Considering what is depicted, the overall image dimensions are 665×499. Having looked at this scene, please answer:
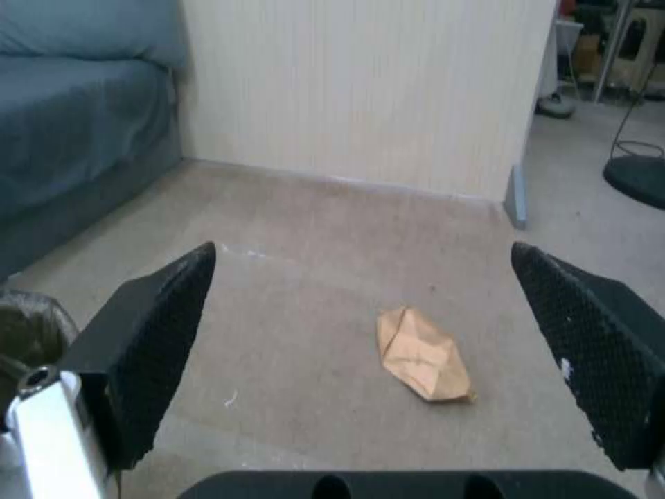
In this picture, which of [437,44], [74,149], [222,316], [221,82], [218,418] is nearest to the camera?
[218,418]

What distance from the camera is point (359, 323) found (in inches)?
28.64

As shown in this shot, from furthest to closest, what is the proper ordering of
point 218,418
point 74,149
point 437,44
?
point 437,44 → point 74,149 → point 218,418

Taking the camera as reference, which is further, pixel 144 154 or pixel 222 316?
pixel 144 154

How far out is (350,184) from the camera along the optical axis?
1.236 m

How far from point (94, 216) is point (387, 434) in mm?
952

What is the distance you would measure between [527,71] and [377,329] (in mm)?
783

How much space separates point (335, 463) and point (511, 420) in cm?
30.3

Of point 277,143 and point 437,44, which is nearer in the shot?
point 437,44

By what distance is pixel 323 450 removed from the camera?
20.33 inches

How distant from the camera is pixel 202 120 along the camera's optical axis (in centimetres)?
129.8

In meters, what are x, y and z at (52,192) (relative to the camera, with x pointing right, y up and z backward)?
(-0.689, 0.103, -0.822)

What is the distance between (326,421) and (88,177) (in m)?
0.824

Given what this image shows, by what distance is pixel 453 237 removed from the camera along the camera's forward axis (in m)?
1.011

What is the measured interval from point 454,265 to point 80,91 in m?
1.039

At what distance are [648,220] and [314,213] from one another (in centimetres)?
113.9

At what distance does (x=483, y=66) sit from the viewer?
1.031 m

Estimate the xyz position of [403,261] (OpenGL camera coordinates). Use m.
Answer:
(0.185, -0.026, -0.908)

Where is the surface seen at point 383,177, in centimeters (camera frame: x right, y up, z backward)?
(18.0, 19.6, -124.3)

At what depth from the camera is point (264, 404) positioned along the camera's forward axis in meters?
0.573

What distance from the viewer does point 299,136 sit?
1.245 m

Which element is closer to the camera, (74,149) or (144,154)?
(74,149)

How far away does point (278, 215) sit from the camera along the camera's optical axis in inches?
41.65
